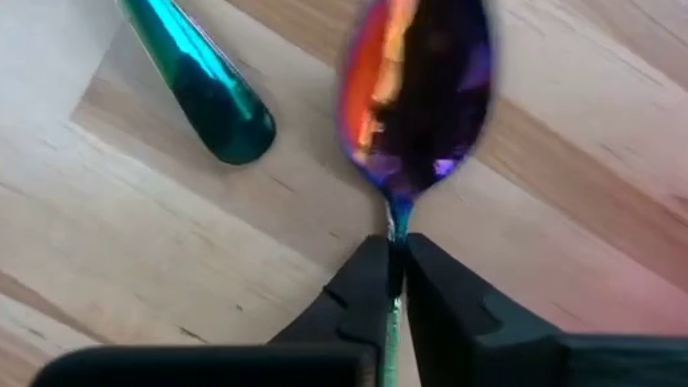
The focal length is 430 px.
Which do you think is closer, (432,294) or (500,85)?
(432,294)

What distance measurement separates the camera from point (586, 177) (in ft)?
0.350

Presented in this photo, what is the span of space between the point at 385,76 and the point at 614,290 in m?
0.083

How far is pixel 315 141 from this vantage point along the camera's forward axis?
0.103 meters

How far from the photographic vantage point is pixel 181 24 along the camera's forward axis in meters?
0.094

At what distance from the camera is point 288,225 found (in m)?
0.107

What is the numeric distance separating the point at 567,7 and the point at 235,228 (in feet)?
0.313

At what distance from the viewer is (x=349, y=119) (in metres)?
0.097

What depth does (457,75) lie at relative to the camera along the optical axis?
9.5cm

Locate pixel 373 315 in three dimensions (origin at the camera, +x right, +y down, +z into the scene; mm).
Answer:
(5, 18, 66)

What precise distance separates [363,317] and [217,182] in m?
0.055

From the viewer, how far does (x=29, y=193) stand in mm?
103

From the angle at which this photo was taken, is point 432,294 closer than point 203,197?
Yes

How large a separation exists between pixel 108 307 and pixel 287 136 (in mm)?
62

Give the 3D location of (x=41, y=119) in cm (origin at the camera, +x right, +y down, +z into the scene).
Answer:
(-7.0, -1.7, 10.0)

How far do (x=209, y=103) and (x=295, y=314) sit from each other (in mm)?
56

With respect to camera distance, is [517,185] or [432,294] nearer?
[432,294]

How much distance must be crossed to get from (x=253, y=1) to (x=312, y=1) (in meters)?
0.014

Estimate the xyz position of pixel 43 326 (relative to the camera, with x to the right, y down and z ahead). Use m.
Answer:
(-0.075, 0.033, 0.109)

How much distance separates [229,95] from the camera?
0.097 metres

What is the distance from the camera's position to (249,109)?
0.324 ft
